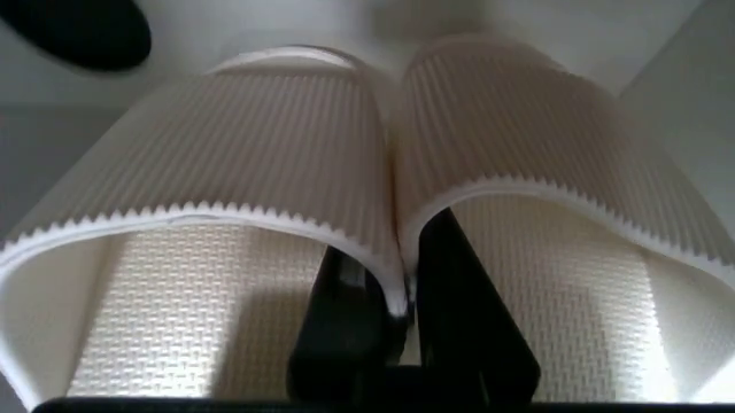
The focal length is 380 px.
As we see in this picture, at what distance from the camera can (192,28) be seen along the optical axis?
0.577ft

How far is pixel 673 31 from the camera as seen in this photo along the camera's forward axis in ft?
0.56

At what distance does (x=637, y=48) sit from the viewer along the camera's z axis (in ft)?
0.59

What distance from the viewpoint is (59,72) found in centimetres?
18.4

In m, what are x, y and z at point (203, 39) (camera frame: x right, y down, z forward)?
(-0.078, -0.080, 0.180)

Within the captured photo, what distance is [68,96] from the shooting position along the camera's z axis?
19.4 cm

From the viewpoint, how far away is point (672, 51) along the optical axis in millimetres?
176

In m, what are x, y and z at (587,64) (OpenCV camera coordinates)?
(0.112, -0.071, 0.188)

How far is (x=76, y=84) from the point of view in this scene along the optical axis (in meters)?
0.19

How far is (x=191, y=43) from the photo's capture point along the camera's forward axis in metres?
0.18

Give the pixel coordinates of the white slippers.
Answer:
(230, 182)
